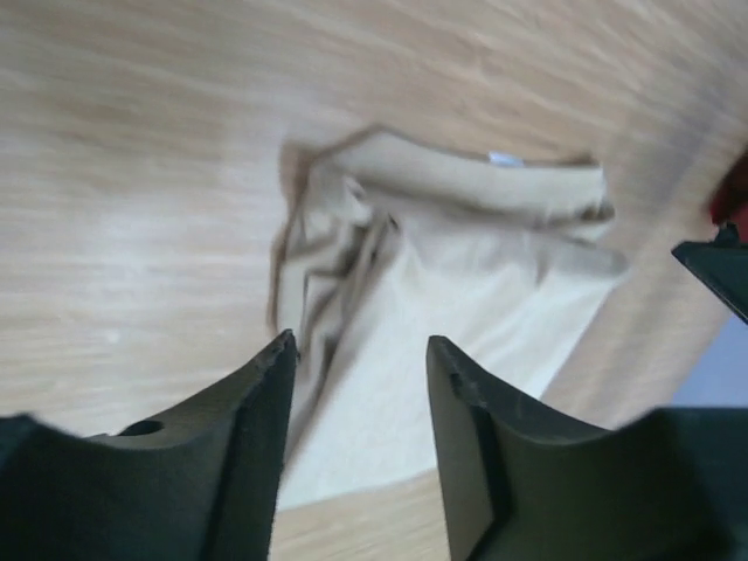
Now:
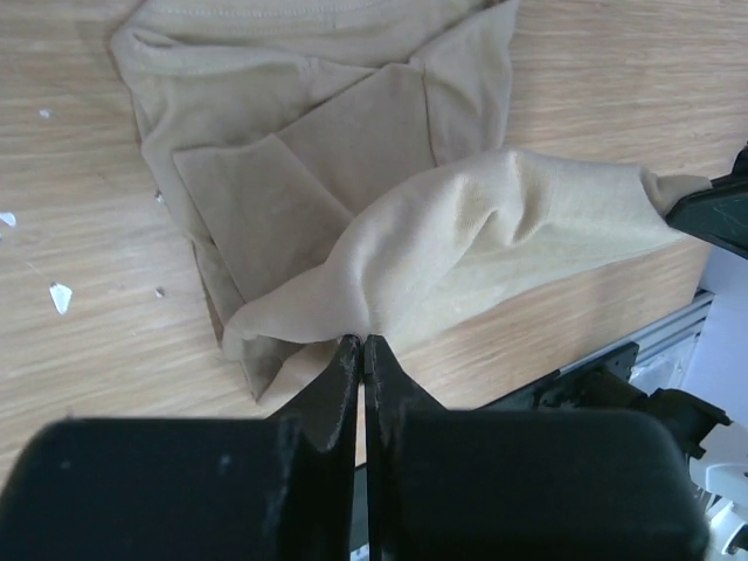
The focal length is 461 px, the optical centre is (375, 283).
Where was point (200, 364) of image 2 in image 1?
out of view
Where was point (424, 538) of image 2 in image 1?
on the gripper
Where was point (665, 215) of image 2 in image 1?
moved
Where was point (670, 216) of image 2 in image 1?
moved
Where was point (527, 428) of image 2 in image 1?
on the gripper
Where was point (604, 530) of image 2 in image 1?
on the gripper
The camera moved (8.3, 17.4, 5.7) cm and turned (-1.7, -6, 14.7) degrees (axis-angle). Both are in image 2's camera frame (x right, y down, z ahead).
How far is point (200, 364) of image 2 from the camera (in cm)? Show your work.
Match in image 1: out of view, so can't triangulate
Depth by eye ~ 29.1 cm
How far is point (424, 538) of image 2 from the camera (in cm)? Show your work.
Match in image 1: it moves with the camera, so can't triangulate
Depth by eye ~ 3.1 cm
